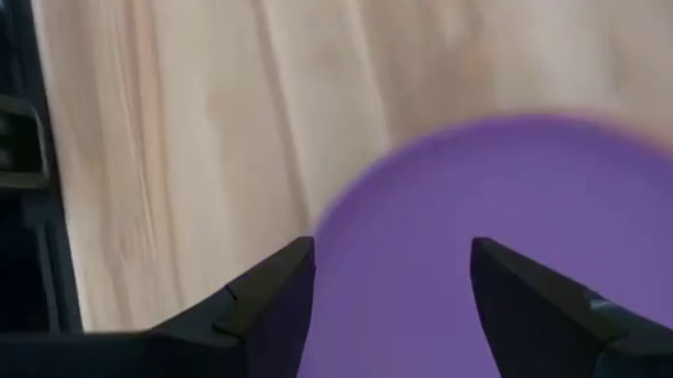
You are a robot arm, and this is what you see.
depth of the purple plate located at 548,183: 19.8 centimetres.
side shift to align with the purple plate located at 548,183: Right 8.2 centimetres.
